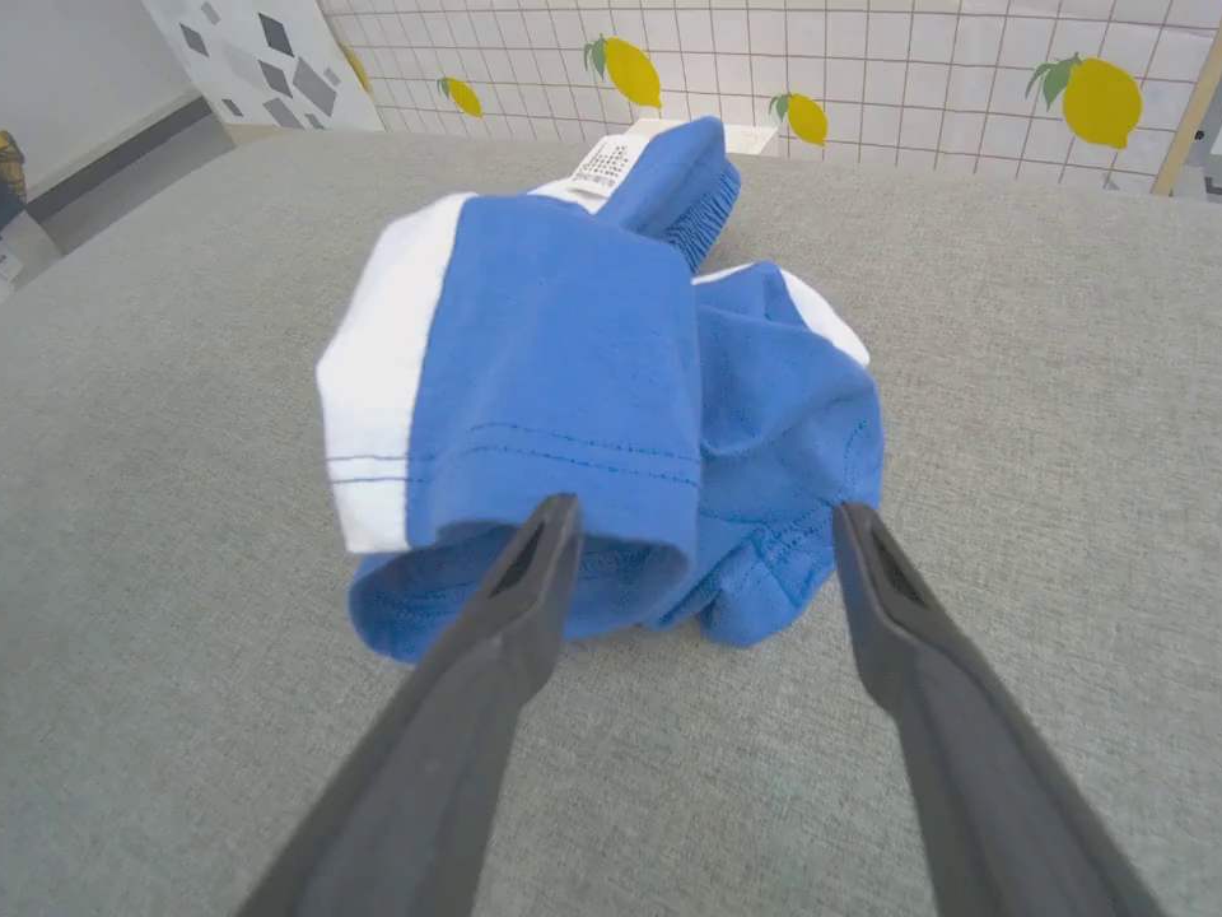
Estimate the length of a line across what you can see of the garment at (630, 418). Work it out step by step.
True size ≈ 14.1 cm
Edge pixels: (325, 433), (878, 407)
Size in pixels = sqrt((878 - 325)^2 + (433 - 407)^2) = 554 px
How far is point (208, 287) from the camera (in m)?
0.356
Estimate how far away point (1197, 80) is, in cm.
59.9
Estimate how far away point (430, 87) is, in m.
1.039
